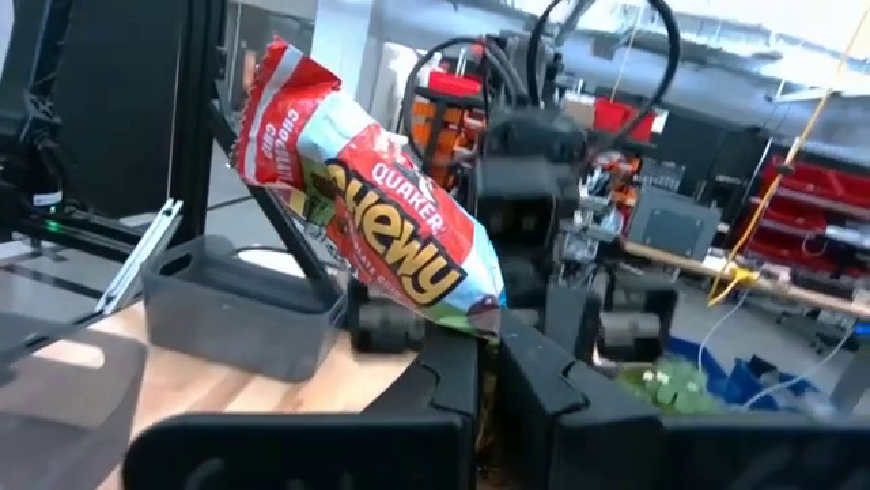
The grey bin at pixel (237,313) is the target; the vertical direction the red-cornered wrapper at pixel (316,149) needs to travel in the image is down.
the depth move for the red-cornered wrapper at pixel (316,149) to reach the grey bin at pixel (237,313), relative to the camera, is farther
